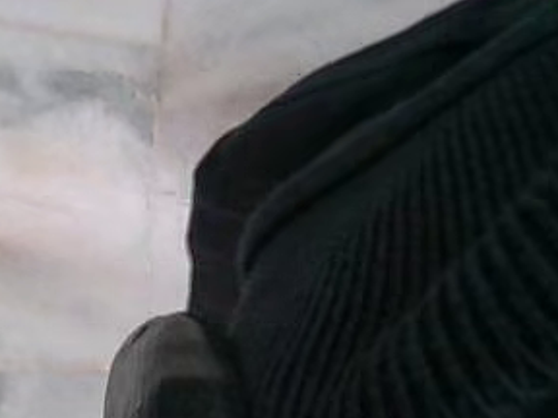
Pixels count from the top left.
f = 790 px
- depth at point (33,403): 73.9 centimetres
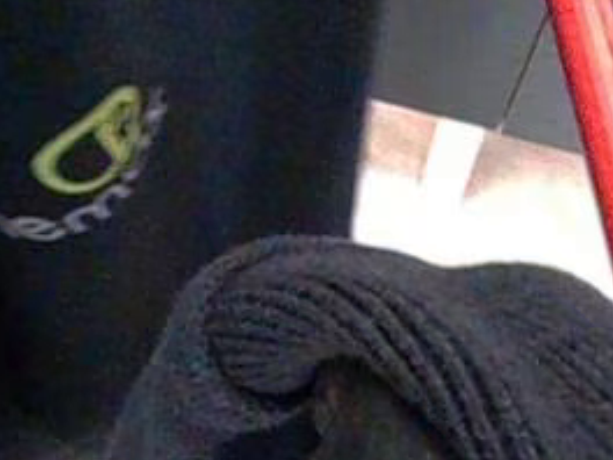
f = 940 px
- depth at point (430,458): 6.2 centimetres
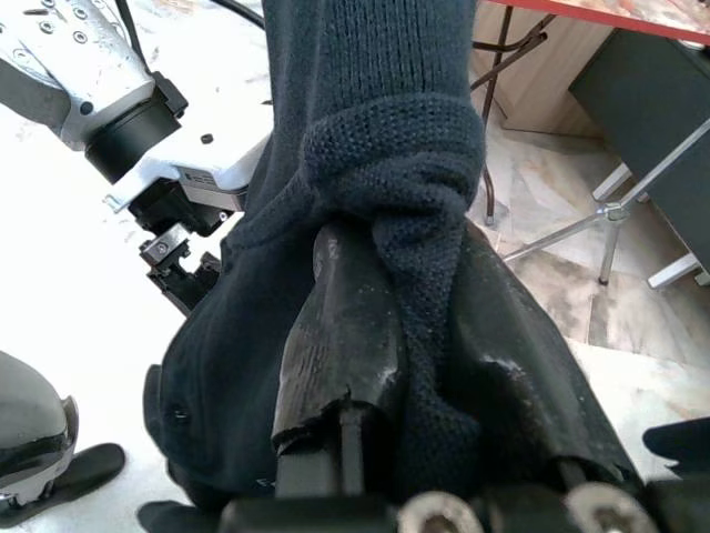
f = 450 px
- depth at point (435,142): 6.4 centimetres
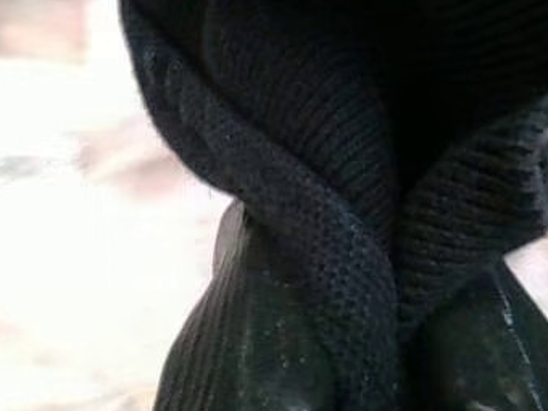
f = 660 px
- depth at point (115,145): 92.8 centimetres
